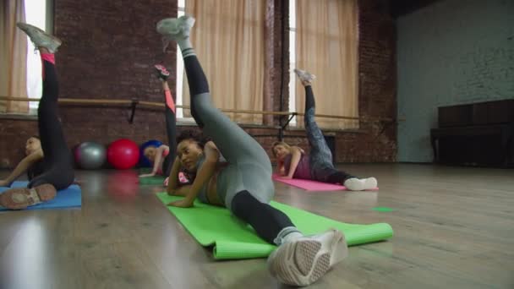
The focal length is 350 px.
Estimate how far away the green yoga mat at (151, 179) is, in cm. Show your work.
Opposite edges: (138, 176), (166, 177)
Actual size ≈ 23.3 cm
Size in pixels = sqrt((166 - 138)^2 + (177 - 176)^2) = 28 px
Depth = focal length * actual size / size in pixels = 350 * 23.3 / 28 = 291.2 cm
